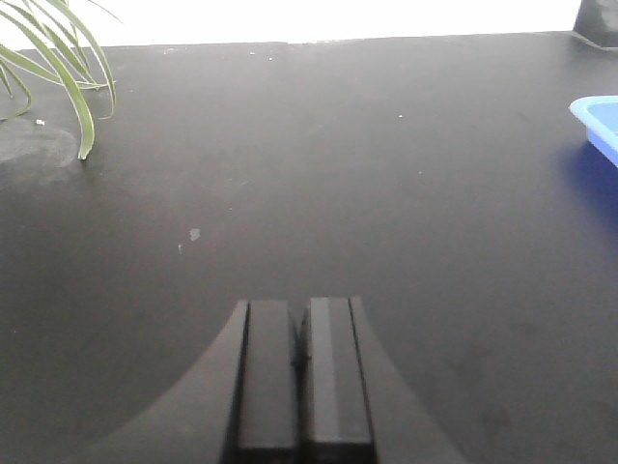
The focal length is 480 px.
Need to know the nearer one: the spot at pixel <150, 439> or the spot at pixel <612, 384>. the spot at pixel <150, 439>
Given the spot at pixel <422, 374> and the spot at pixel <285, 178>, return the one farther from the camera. the spot at pixel <285, 178>
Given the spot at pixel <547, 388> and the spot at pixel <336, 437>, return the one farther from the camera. the spot at pixel <547, 388>
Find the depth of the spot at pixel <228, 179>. 426 millimetres
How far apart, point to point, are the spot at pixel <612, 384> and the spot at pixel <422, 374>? 98 millimetres
